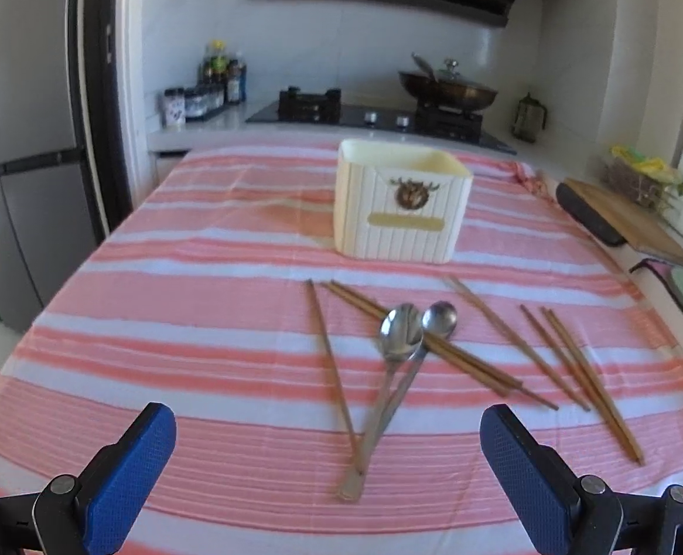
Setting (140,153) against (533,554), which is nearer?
(533,554)

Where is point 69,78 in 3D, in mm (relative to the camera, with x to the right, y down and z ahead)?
(-670, -521, 613)

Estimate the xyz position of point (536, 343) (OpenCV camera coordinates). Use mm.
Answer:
(218, 69, 356)

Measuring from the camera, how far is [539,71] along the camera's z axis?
1104 millimetres

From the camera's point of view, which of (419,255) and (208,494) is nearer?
(208,494)

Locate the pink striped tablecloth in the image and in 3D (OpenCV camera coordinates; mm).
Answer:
(225, 290), at (-127, 14, 382)

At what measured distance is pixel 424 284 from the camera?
0.424 m

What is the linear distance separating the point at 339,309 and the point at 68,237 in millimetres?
986

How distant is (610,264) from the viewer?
52.7cm

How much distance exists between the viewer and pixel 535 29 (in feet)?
3.410

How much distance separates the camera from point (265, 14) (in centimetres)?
106.6

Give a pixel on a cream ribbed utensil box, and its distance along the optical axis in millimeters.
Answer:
[400, 205], 414 millimeters

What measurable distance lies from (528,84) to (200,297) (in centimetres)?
146.6

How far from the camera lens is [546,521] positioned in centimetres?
6.0

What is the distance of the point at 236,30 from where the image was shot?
3.579 ft

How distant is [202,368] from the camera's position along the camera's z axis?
0.291m

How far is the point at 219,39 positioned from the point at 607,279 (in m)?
1.413

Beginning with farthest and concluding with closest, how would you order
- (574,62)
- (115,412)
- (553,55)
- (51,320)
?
(553,55) → (574,62) → (51,320) → (115,412)

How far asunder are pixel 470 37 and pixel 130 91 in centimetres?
117.5
